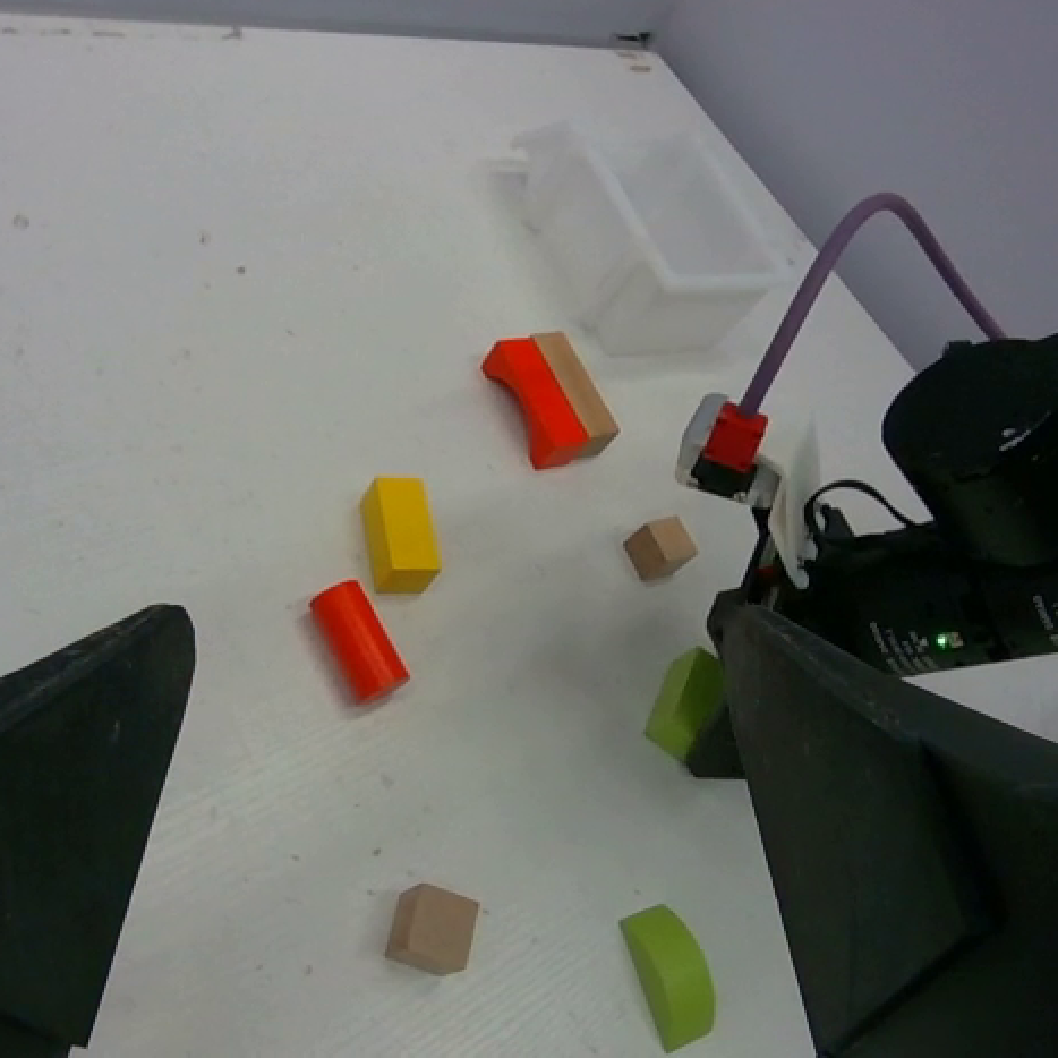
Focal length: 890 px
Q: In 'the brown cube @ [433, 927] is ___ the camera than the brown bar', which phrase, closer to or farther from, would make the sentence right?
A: closer to
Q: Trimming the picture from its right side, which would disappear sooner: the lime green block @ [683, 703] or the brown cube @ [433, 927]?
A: the lime green block
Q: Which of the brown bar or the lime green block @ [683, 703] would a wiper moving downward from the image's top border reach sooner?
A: the brown bar
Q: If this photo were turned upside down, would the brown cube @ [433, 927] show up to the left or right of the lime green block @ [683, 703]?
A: right
